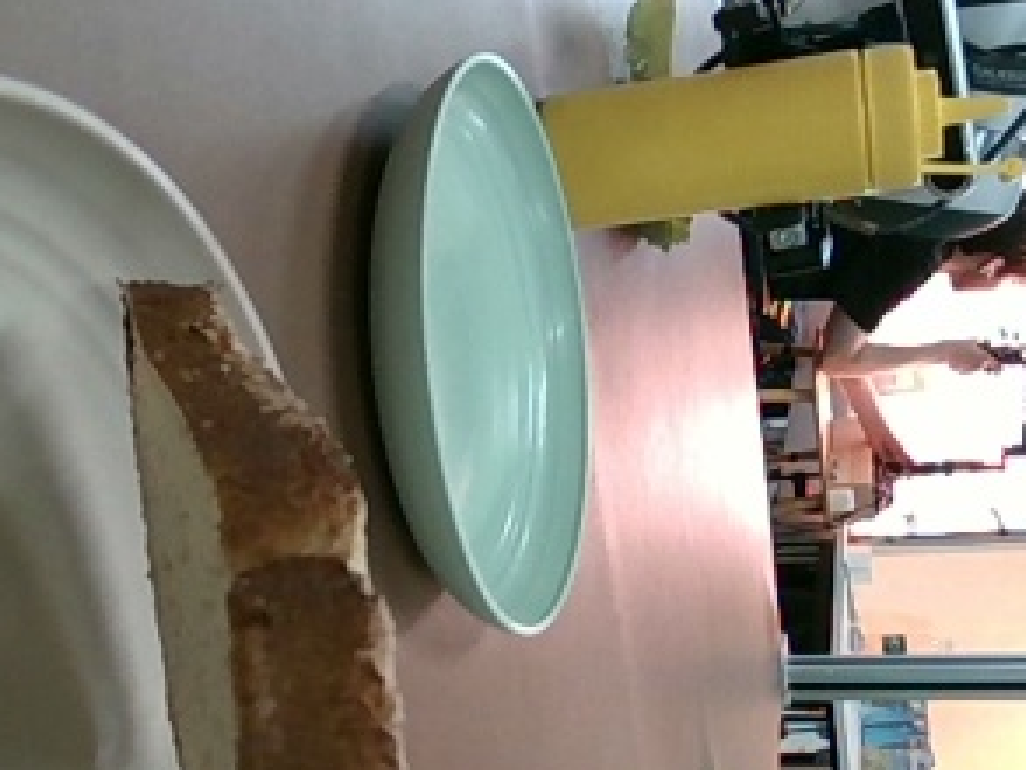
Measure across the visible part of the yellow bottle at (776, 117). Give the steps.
Actual size ~ 5.7 cm
Opposite edges: (769, 65), (789, 200)
Size in pixels = sqrt((789 - 769)**2 + (200 - 65)**2) = 136 px
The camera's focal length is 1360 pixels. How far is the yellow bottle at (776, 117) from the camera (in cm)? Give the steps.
Depth = focal length * actual size / size in pixels = 1360 * 5.7 / 136 = 57.0 cm
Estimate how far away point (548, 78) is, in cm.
66.1
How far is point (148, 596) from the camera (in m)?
0.28
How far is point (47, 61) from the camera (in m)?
0.27
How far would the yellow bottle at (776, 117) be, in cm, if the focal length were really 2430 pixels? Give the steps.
Depth = focal length * actual size / size in pixels = 2430 * 5.7 / 136 = 101.8 cm
